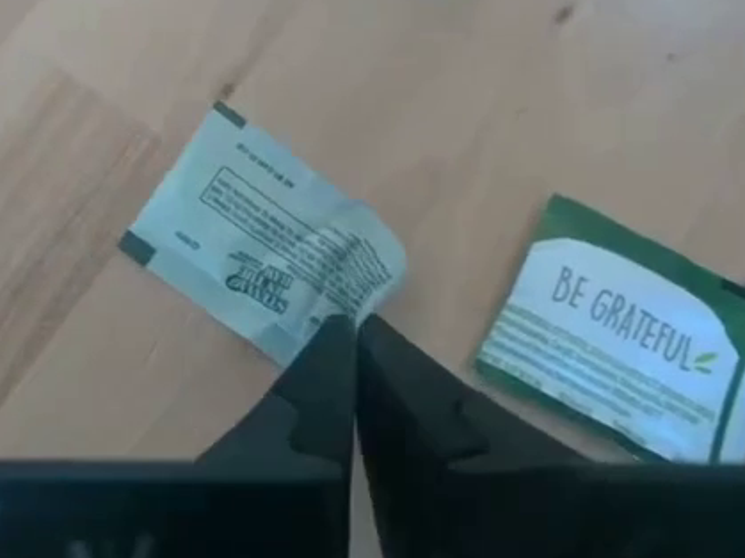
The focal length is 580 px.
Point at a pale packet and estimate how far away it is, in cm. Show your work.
Location: (264, 262)
Edges: (168, 174), (364, 315)
Size in the image = √((364 − 168)² + (315 − 174)²) = 241 px
Actual size ≈ 4.6 cm
Depth = focal length × actual size / size in the image = 580 × 4.6 / 241 = 11.1 cm
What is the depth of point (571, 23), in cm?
11.9
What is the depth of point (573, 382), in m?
0.105
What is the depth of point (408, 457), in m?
0.072
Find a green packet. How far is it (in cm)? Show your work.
Location: (621, 352)
Edges: (597, 428), (682, 257)
Size in the image = √((682 − 597)² + (428 − 257)²) = 191 px
Actual size ≈ 3.7 cm
Depth = focal length × actual size / size in the image = 580 × 3.7 / 191 = 11.2 cm
